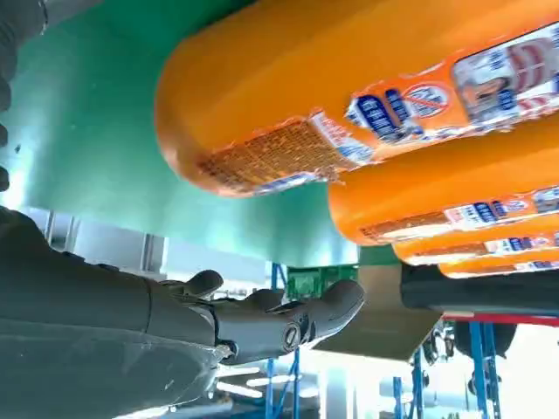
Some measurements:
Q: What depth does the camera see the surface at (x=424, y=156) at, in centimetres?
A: approximately 25 cm
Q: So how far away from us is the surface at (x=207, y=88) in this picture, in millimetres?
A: approximately 157 mm
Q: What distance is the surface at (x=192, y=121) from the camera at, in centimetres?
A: approximately 16 cm
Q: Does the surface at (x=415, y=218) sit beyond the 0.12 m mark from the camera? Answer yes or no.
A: yes
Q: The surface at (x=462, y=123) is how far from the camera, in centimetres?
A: approximately 14 cm
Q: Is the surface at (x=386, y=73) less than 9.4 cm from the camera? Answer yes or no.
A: no
